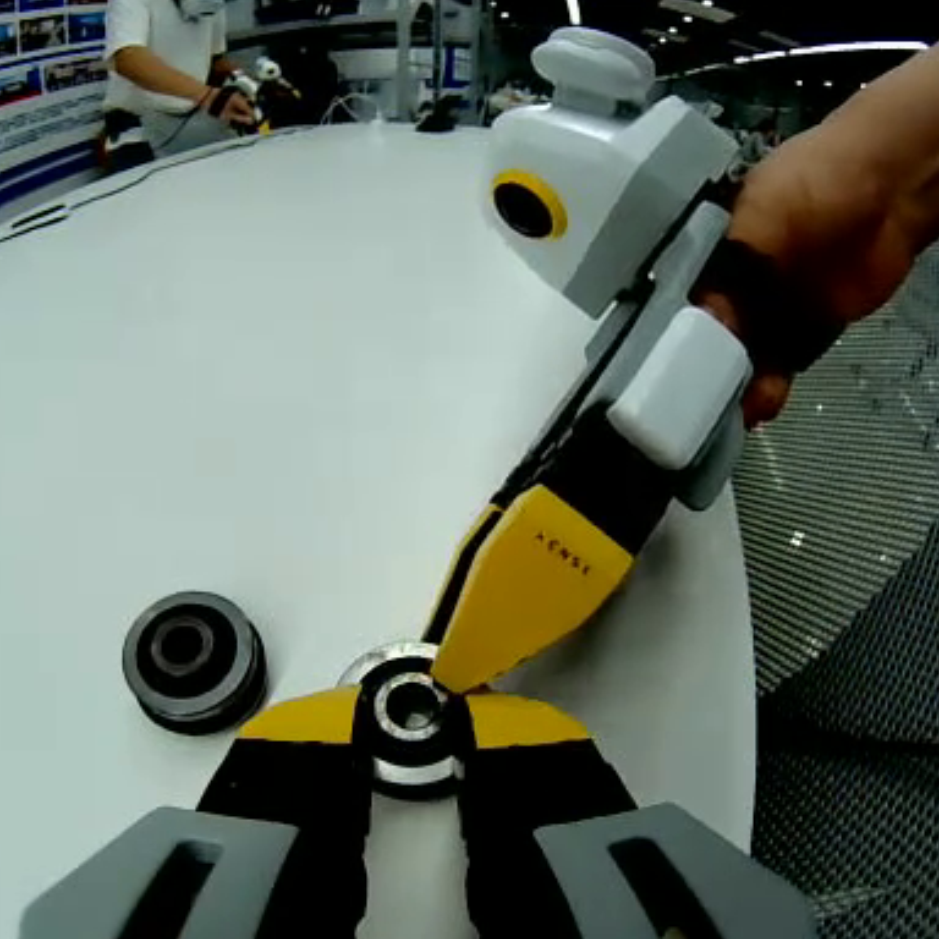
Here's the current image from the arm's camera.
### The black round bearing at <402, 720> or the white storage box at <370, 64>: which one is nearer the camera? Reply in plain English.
The black round bearing.

